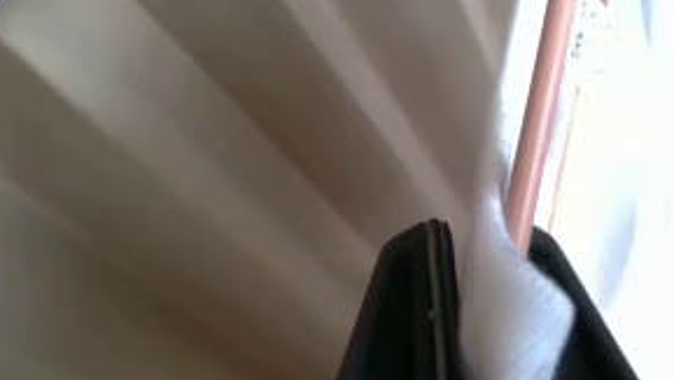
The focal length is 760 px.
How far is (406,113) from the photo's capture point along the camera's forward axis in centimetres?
102.6

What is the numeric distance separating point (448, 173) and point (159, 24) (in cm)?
54.0

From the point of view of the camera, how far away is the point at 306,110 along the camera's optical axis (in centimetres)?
87.1

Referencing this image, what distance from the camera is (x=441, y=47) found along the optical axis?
3.302 ft

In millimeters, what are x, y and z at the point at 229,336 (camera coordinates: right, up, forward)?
(-124, -174, 895)

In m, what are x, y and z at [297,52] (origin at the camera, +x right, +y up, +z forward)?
(-0.038, 0.141, 0.821)

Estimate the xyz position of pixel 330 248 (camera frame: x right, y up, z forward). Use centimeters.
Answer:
(-0.7, -7.6, 98.1)

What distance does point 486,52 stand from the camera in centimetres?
105.4

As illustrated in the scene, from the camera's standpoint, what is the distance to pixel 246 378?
93.7cm

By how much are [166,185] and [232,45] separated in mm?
150

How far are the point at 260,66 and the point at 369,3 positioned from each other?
175 mm

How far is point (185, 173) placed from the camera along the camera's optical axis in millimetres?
774

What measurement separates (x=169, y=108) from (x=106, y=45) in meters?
0.09

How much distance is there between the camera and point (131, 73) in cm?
69.7

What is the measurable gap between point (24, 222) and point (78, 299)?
101 millimetres

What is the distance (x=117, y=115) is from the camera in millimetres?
692

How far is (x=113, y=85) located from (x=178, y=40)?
8.5 centimetres

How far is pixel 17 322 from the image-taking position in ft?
2.25
